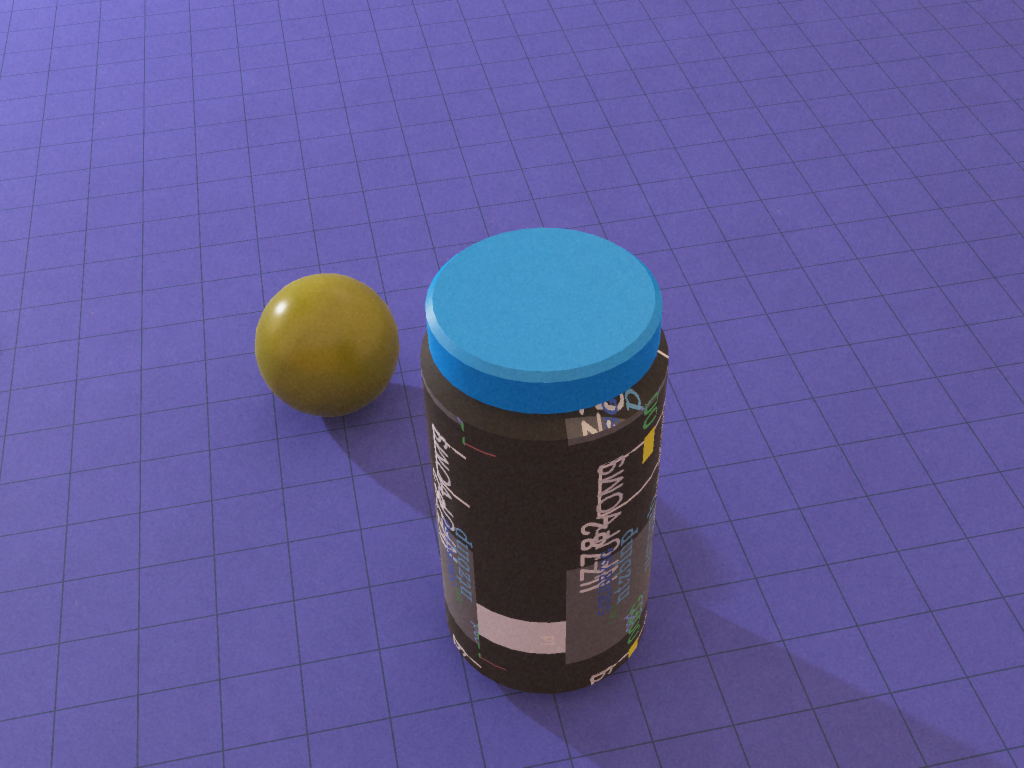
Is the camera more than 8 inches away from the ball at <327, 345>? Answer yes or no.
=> Yes
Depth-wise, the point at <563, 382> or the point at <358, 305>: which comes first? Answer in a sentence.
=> Comparing the point at <563, 382> and the point at <358, 305>, the smaller distance from the camera belongs to the point at <563, 382>.
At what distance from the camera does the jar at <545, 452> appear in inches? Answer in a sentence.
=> The camera sees the jar at <545, 452> at a depth of 12.6 inches.
